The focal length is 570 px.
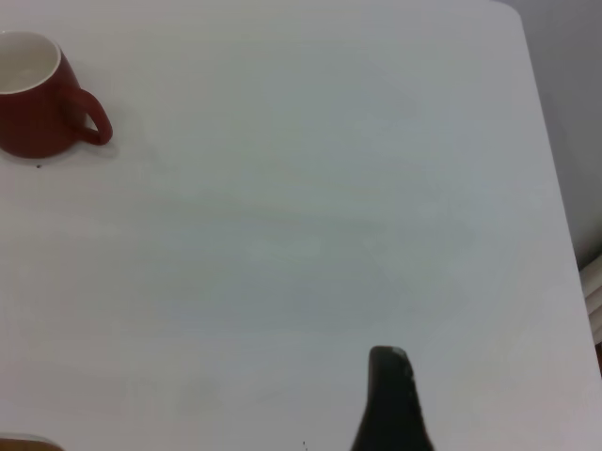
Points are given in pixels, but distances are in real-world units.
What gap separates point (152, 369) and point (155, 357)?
1.0cm

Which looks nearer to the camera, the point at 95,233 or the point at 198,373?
the point at 198,373

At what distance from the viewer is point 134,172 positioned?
55.5cm

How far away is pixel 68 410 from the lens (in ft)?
1.459

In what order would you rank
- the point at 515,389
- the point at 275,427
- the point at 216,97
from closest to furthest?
the point at 275,427
the point at 515,389
the point at 216,97

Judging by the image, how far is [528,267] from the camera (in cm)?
54.2

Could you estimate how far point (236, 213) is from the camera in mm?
542

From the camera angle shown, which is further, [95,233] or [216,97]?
[216,97]

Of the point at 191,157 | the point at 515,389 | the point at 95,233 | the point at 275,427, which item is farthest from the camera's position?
the point at 191,157

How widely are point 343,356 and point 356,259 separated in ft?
0.305

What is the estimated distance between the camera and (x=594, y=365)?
499 mm

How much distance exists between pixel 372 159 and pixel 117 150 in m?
0.255

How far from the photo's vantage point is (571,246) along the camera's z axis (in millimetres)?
558

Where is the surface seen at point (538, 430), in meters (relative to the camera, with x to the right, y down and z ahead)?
(0.196, 0.163, 0.467)

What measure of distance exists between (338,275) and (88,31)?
1.290 feet

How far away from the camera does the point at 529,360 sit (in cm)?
49.6

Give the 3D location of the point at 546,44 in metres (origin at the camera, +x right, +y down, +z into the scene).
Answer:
(0.325, -0.241, 0.748)

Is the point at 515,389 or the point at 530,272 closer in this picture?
the point at 515,389

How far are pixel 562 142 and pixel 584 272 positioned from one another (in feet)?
1.171

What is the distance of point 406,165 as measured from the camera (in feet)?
1.927

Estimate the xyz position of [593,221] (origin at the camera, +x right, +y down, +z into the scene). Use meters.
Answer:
(0.548, -0.017, 1.066)

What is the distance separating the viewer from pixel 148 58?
0.628 meters

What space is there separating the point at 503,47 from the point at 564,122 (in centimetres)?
23.3
